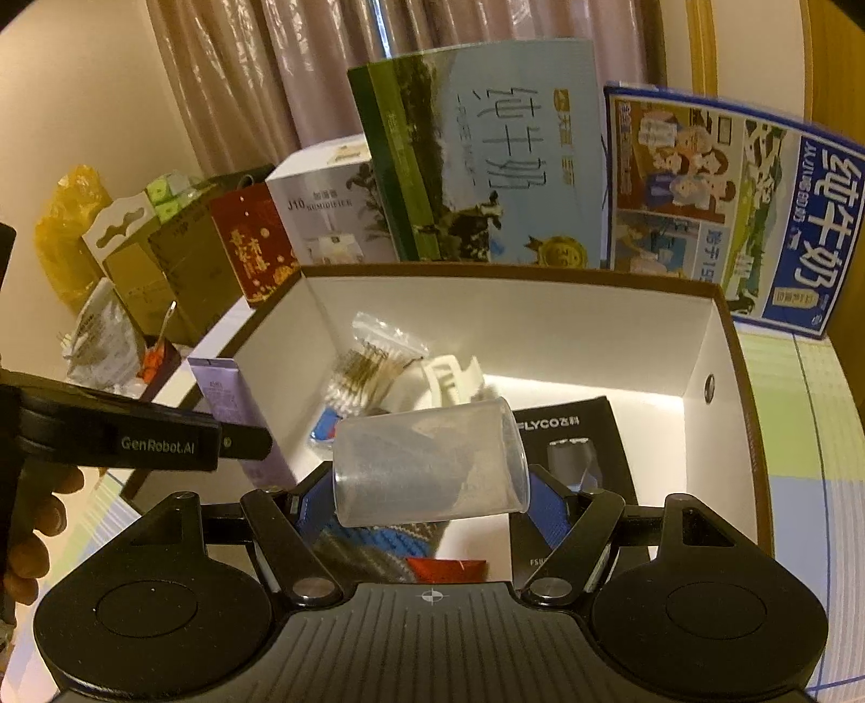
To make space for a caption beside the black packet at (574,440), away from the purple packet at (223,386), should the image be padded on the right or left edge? right
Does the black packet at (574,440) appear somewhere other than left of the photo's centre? yes
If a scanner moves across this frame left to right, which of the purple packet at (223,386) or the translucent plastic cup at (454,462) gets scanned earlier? the purple packet
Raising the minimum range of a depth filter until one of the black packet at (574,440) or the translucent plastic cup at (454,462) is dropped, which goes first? the translucent plastic cup
